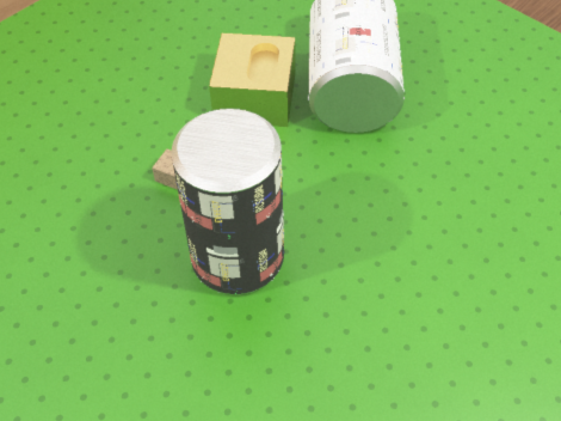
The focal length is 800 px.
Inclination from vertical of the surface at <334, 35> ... 61 deg
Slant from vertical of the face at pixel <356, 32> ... 88 deg
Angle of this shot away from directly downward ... 36 deg
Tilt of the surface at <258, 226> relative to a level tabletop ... 90 deg
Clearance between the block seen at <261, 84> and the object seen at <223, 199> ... 0.095 meters
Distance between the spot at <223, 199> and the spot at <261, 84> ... 0.180 meters
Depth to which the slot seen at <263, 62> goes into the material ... 0.008 meters
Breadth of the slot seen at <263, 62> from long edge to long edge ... 0.023 meters
